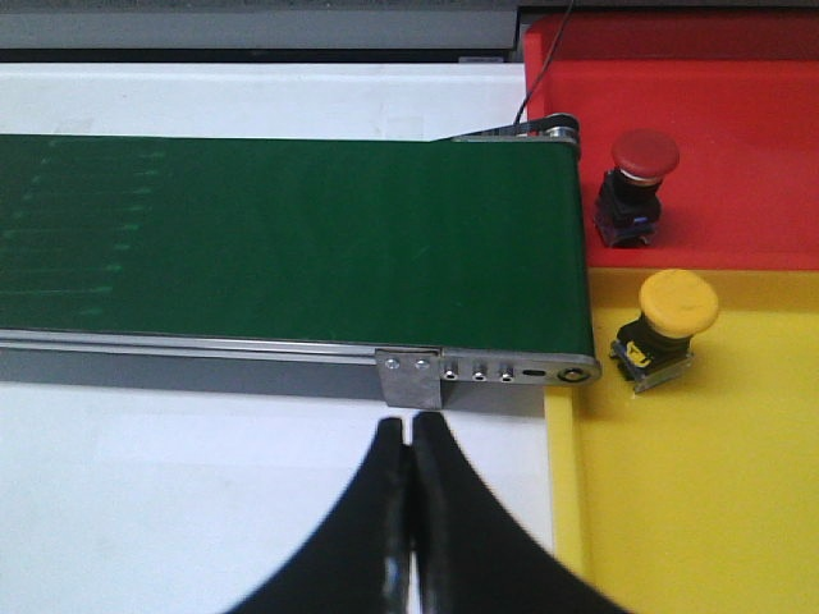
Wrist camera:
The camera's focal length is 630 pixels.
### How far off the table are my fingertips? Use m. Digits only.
0.239

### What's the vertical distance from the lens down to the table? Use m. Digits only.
0.354

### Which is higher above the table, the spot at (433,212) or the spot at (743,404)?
spot at (433,212)

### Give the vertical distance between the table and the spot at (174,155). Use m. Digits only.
0.071

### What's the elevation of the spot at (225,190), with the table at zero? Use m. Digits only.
0.071

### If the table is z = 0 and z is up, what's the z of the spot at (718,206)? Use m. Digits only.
0.000

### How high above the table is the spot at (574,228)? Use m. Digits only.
0.069

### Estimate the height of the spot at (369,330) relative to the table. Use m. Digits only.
0.070

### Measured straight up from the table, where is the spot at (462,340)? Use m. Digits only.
0.070

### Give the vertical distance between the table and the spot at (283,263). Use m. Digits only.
0.070

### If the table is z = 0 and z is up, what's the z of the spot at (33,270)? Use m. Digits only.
0.071

